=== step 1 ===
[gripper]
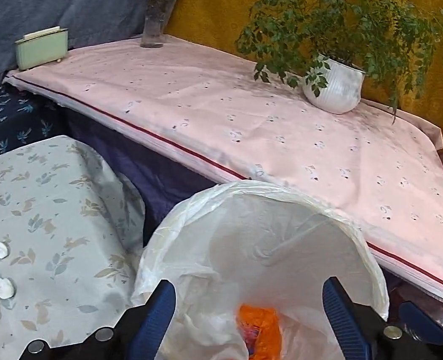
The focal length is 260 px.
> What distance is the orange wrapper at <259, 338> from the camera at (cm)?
About 36 cm from the camera.
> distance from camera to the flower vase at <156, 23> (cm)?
Close to 90 cm.
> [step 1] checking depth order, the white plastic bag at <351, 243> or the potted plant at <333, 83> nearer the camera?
The white plastic bag is in front.
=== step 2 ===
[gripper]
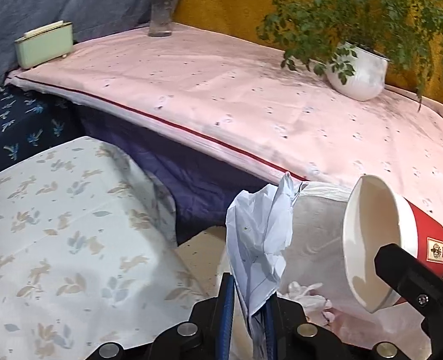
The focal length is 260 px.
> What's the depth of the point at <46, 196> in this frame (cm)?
The depth is 28 cm.
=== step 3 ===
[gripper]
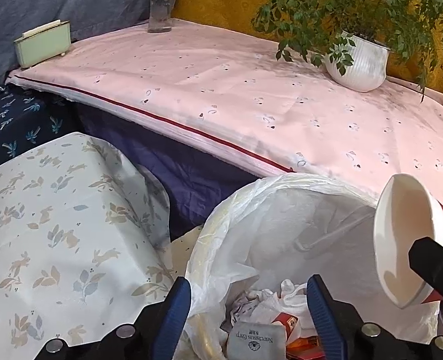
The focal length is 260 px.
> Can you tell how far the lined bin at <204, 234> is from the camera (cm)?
That's 22 cm.
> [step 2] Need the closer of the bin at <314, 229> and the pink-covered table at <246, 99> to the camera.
The bin, I think.
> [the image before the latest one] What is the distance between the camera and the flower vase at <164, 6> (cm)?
It's roughly 84 cm from the lens.
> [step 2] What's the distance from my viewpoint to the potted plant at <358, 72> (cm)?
I'd say 51 cm.
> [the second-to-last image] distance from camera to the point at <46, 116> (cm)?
I'd estimate 57 cm.
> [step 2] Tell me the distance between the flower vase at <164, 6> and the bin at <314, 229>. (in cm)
About 97 cm.
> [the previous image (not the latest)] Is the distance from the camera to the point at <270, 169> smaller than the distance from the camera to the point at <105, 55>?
yes
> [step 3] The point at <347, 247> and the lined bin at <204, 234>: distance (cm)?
roughly 20 cm
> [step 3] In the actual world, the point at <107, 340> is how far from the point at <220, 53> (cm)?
Around 69 cm.
